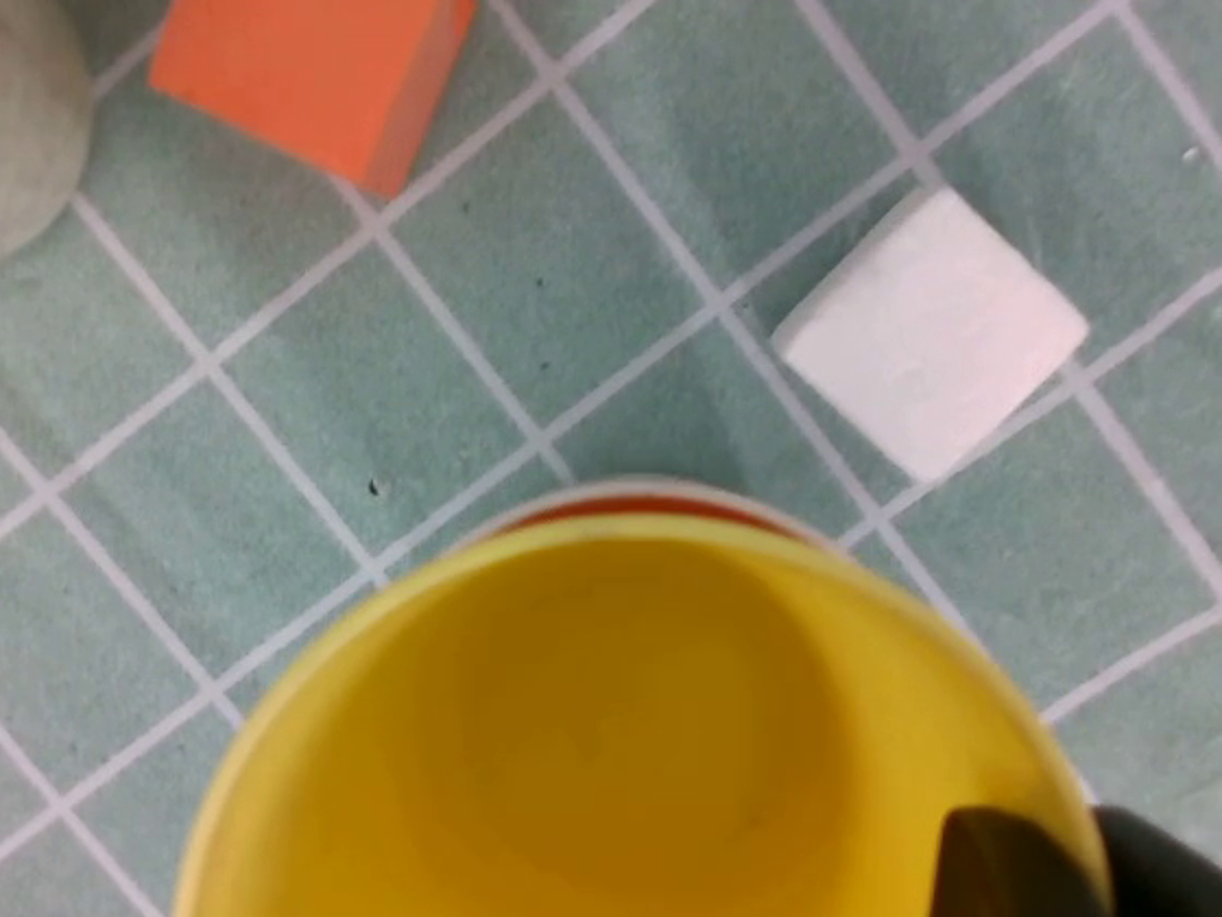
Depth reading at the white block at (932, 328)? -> About 22.2 centimetres
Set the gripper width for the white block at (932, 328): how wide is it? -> About 3.8 centimetres
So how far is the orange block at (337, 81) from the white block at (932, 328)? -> About 10.6 centimetres
